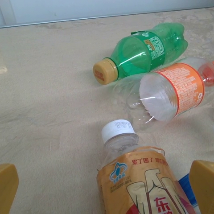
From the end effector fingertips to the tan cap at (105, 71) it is 0.138 m.
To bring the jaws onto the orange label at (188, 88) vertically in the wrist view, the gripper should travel 0.011 m up.
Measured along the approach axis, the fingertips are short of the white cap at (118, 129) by 0.057 m.
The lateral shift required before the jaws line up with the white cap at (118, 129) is 0.015 m to the right.
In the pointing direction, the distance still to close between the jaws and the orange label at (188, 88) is 0.096 m.
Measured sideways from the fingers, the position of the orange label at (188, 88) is 0.088 m to the right.
